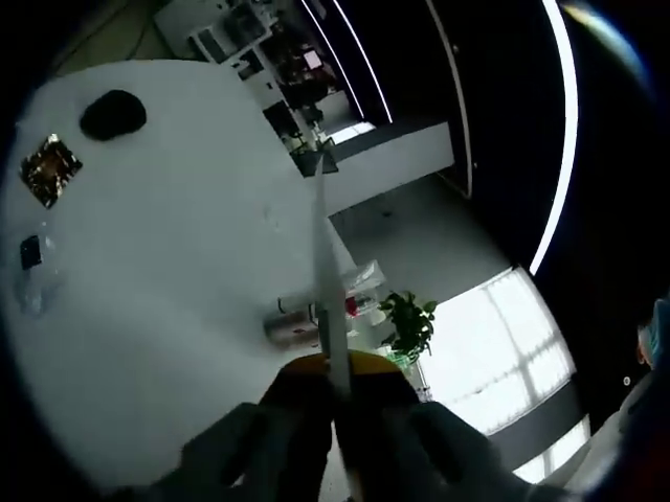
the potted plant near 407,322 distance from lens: 41.3 in
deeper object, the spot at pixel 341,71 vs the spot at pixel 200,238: the spot at pixel 341,71
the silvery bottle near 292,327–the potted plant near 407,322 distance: 35.7 in
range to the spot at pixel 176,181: 8.8 in
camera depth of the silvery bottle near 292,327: 11.3 in
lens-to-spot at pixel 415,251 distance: 118.9 in
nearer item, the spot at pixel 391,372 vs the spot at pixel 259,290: the spot at pixel 391,372
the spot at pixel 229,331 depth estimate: 9.1 in
